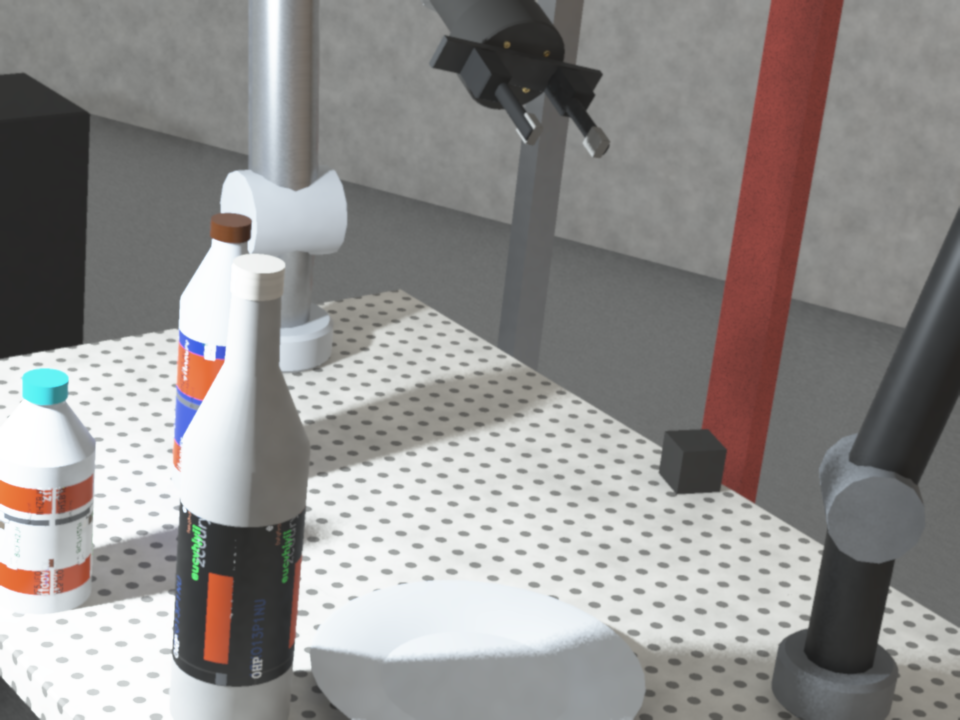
Comparing the cube near (692, 461) and the plate near (473, 657), the more distant object is the cube.
Judging by eye, the bottle near (46, 500) is 135 centimeters from the camera.
The spot at (240, 245) has a depth from the camera of 150 centimeters.
The estimated depth of the spot at (879, 570) from the camera is 132 centimeters.
From the spot at (127, 381) to the plate near (473, 657) it is 49 centimeters.
The camera is separated from the spot at (127, 381) by 173 centimeters.
